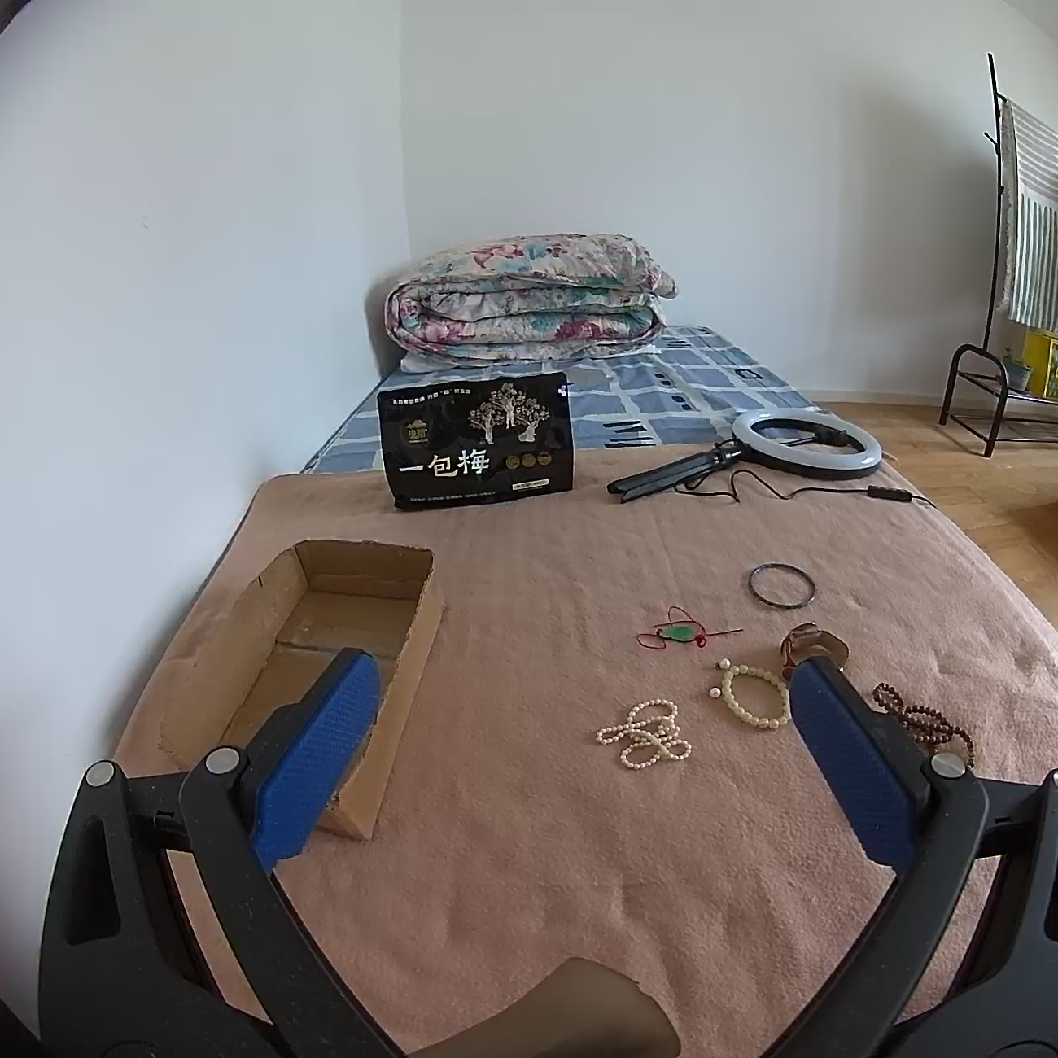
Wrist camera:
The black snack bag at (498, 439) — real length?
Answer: Estimated 23.2cm.
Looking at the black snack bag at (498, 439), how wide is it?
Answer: 14.9cm or so.
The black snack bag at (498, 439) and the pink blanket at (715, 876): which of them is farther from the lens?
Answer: That would be the black snack bag.
